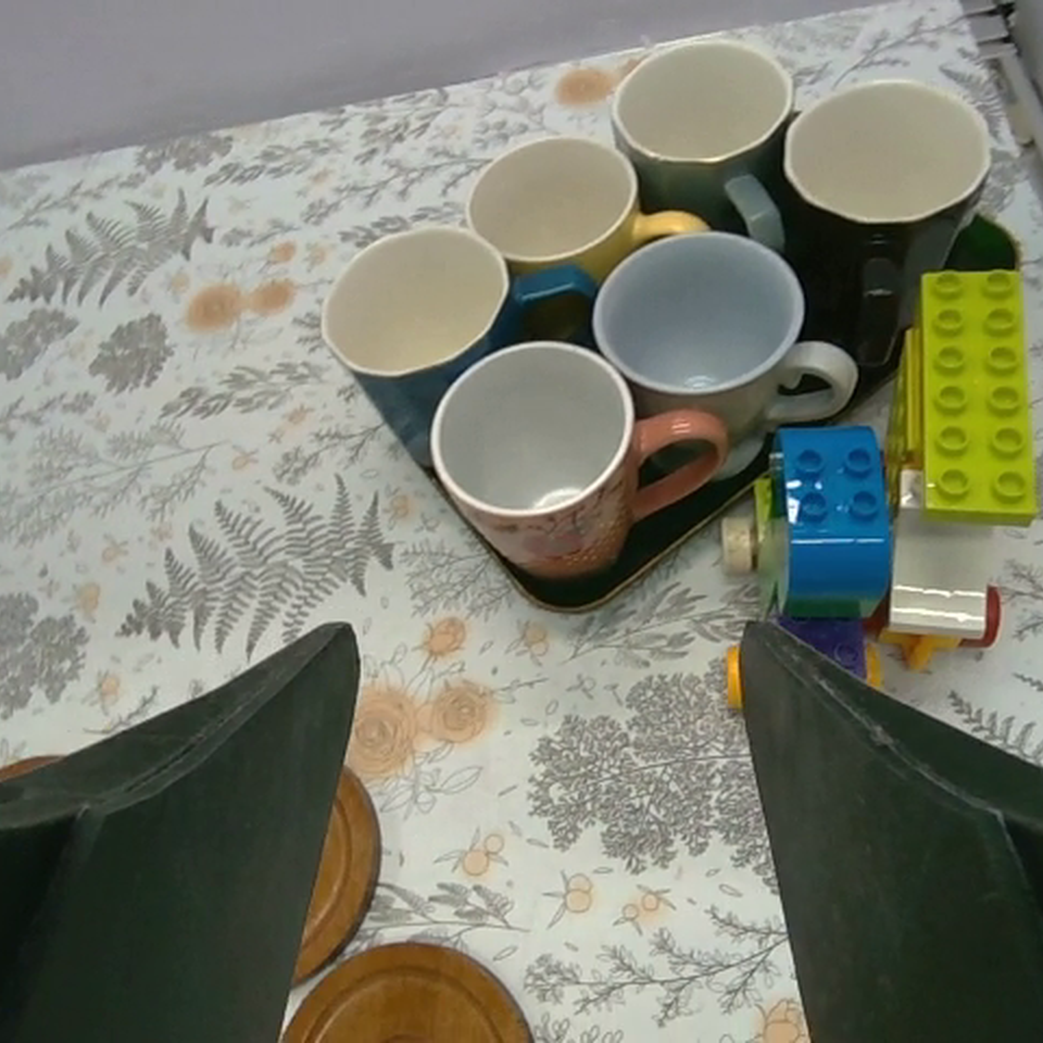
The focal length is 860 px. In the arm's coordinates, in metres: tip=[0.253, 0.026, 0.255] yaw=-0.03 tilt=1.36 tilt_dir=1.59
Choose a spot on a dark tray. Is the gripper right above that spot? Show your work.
Dark tray: at (985, 248)
Going straight down, the gripper lands at: (661, 838)
Error right in the image ≈ 0.184 m
Error up in the image ≈ 0.283 m
Image right, in the arm's axes = (cos(yaw), sin(yaw)) = (cos(-0.03), sin(-0.03)) = (1.000, -0.030)
Image up, in the arm's axes = (-sin(yaw), cos(yaw)) = (0.030, 1.000)
Move = error right × image right + error up × image up = 0.184 × (1.000, -0.030) + 0.283 × (0.030, 1.000) = (0.192, 0.277) m
Goal = tip + move = (0.253, 0.026) + (0.192, 0.277) = (0.445, 0.303) m
Length of the move = √(0.192² + 0.277²) = 0.337 m
Lined up (within 0.02 m)? 0.337 ≥ 0.02, so no
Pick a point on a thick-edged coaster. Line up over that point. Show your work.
Thick-edged coaster: at (411, 989)
Going straight down, the gripper lands at: (661, 838)
Error right in the image ≈ -0.103 m
Error up in the image ≈ -0.059 m
Image right, in the arm's axes = (cos(yaw), sin(yaw)) = (cos(-0.03), sin(-0.03)) = (1.000, -0.030)
Image up, in the arm's axes = (-sin(yaw), cos(yaw)) = (0.030, 1.000)
Move = error right × image right + error up × image up = -0.103 × (1.000, -0.030) + (-0.059) × (0.030, 1.000) = (-0.105, -0.056) m
Goal = tip + move = (0.253, 0.026) + (-0.105, -0.056) = (0.148, -0.030) m
Length of the move = √((-0.105)² + (-0.056)²) = 0.119 m
Lined up to begin with (within 0.02 m)? 0.119 ≥ 0.02, so no
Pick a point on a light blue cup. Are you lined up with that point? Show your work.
Light blue cup: at (426, 303)
Going straight down, the gripper lands at: (661, 838)
Error right in the image ≈ -0.083 m
Error up in the image ≈ 0.210 m
Image right, in the arm's axes = (cos(yaw), sin(yaw)) = (cos(-0.03), sin(-0.03)) = (1.000, -0.030)
Image up, in the arm's axes = (-sin(yaw), cos(yaw)) = (0.030, 1.000)
Move = error right × image right + error up × image up = -0.083 × (1.000, -0.030) + 0.210 × (0.030, 1.000) = (-0.077, 0.212) m
Goal = tip + move = (0.253, 0.026) + (-0.077, 0.212) = (0.176, 0.238) m
Length of the move = √((-0.077)² + 0.212²) = 0.226 m
Lined up (within 0.02 m)? 0.226 ≥ 0.02, so no
